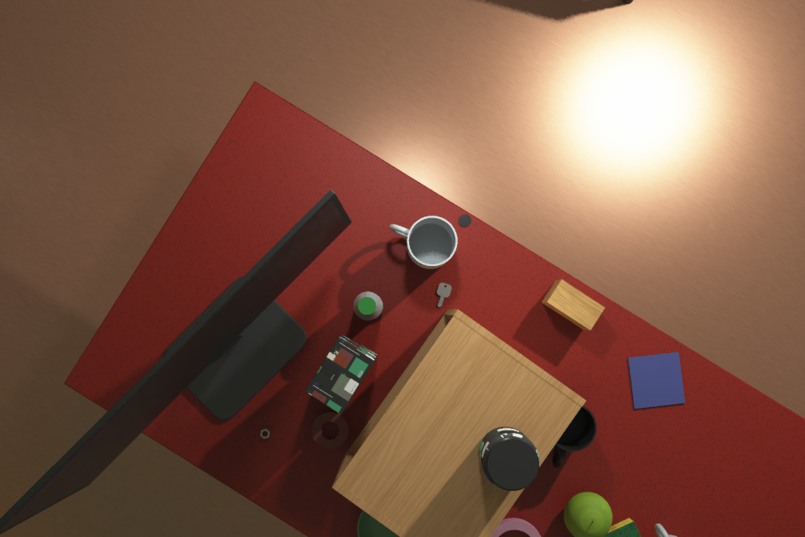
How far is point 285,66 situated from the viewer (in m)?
2.308

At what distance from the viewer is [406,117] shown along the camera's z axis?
2.302 meters

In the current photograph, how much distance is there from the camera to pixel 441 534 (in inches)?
52.16

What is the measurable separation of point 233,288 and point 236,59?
4.284ft

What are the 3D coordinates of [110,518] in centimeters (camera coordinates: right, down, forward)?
(-71.2, 61.0, 225.7)

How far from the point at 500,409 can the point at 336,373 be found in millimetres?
288

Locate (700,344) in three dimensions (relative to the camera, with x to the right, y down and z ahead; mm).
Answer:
(733, 186, 2276)

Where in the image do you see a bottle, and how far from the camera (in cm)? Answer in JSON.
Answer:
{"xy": [368, 305], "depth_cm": 154.5}

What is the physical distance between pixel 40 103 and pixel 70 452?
4.668ft

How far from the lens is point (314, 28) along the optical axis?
231.3 centimetres

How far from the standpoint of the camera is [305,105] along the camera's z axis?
2304 mm

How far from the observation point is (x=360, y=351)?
1.481 meters

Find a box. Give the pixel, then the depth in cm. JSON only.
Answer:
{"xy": [341, 373], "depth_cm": 147.9}

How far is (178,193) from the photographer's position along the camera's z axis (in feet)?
7.526

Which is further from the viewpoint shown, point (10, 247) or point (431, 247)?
point (10, 247)

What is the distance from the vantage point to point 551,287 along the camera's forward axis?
165.7 centimetres

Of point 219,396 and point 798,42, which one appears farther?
point 798,42

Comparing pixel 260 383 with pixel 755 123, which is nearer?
pixel 260 383

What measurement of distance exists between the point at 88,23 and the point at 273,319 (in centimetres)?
111.5
